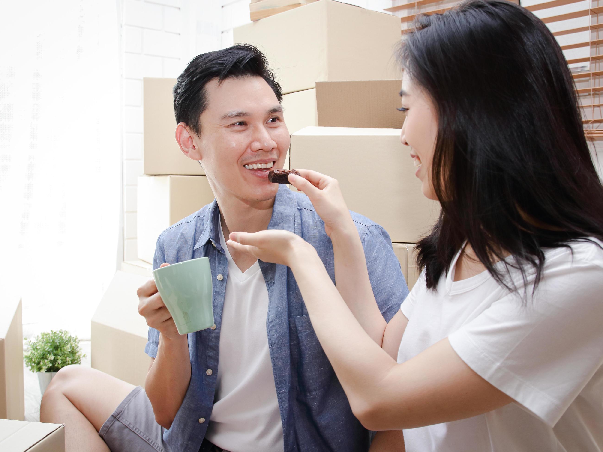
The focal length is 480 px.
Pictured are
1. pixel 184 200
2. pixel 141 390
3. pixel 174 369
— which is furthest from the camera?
pixel 184 200

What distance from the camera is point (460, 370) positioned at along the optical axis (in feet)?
1.96

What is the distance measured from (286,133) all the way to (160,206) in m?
1.28

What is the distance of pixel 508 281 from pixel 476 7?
1.23 feet

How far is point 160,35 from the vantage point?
2801mm

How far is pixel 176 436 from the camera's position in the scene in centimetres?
99

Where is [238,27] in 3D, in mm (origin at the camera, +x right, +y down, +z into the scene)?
(-236, -741, 1804)

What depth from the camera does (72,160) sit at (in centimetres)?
251

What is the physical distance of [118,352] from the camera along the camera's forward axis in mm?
1776

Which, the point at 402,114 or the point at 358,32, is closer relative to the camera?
the point at 402,114

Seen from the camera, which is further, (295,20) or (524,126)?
(295,20)

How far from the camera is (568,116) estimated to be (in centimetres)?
64

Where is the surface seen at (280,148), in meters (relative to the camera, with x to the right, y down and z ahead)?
(-0.05, -0.18, 1.09)

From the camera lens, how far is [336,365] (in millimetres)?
677

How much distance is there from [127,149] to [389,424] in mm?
2445

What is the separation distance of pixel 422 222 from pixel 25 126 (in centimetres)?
206

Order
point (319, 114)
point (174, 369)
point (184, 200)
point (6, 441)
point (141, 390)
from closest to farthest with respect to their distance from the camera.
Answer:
point (6, 441) → point (174, 369) → point (141, 390) → point (319, 114) → point (184, 200)

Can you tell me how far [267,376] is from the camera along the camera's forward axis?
37.7 inches

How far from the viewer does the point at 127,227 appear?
2.75 metres

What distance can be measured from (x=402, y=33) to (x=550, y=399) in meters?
1.72

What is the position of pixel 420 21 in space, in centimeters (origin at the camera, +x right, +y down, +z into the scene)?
(18, -32, 75)

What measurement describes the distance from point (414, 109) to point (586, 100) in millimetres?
1249

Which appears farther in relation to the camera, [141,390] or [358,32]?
[358,32]
